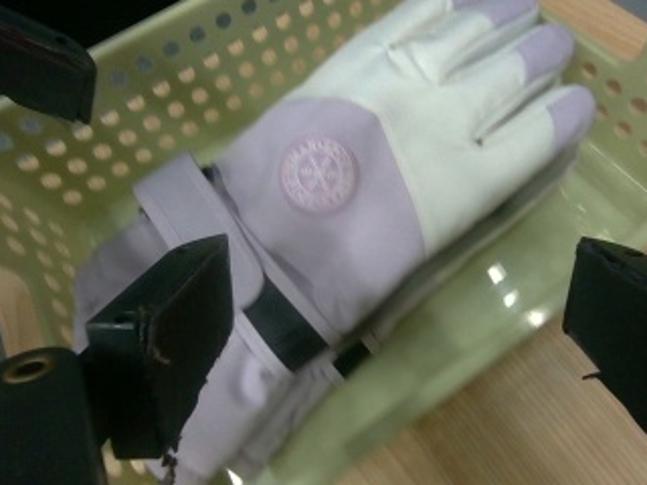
How far does the pale green perforated basket at 180,91 sit from point 441,47 (metres)? -> The real-world distance between point 441,47 and the pale green perforated basket at 180,91 is approximately 0.140 m.
depth of point 164,203
(Unit: metres) -> Point 164,203 is at a depth of 0.171 m.
If I'm looking through this camera, how far away is the pale green perforated basket at 180,91 (metres)? -> The camera sees the pale green perforated basket at 180,91 at a depth of 0.241 m.
Is it point 494,79 or point 150,59 that's farther from the camera? -> Comparing point 150,59 and point 494,79, the more distant object is point 150,59.
Which object lies further away from the lens, point 178,308 or point 263,423? -> Between point 178,308 and point 263,423, the greater distance from the camera belongs to point 263,423.
